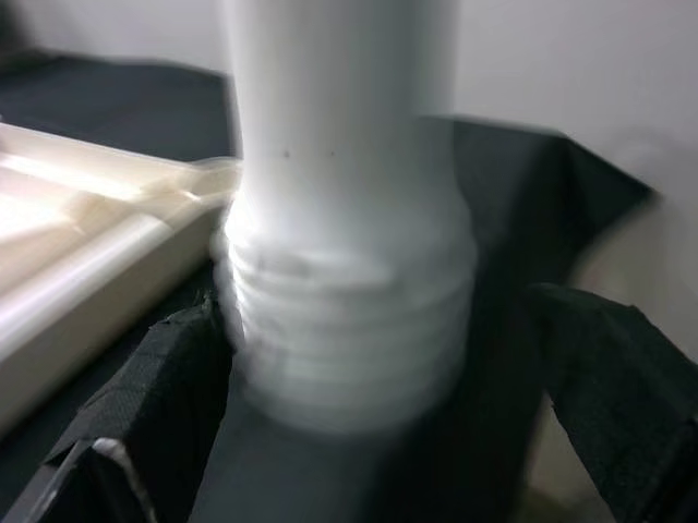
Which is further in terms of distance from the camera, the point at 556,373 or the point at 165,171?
the point at 165,171

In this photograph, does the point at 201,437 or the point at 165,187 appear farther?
the point at 165,187

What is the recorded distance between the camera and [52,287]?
0.22 meters

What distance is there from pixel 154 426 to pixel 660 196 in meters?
0.51

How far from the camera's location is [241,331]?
9.2 cm

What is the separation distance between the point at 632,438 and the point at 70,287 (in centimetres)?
22.8

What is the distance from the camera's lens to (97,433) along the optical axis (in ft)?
0.20

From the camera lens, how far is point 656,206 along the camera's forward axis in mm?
446

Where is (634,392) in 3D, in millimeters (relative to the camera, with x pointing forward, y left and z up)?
(68, -43, -20)

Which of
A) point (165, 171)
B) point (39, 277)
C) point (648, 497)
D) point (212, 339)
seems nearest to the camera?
point (648, 497)

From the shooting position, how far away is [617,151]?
0.44 metres

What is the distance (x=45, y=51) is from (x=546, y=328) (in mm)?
1024

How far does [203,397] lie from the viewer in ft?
0.27

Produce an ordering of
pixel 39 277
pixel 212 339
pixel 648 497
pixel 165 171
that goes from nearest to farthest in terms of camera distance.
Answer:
pixel 648 497 → pixel 212 339 → pixel 39 277 → pixel 165 171

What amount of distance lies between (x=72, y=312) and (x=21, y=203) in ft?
0.50

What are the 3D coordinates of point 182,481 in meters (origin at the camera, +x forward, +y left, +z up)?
(0.073, 0.028, -0.036)

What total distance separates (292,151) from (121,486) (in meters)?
0.06

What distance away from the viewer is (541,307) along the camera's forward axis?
9.4cm

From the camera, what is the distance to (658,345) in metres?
0.07

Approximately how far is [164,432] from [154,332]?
1.9cm

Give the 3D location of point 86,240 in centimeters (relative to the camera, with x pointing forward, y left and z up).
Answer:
(24.6, 14.7, 1.1)

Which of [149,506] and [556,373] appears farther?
[556,373]

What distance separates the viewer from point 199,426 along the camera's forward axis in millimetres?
79
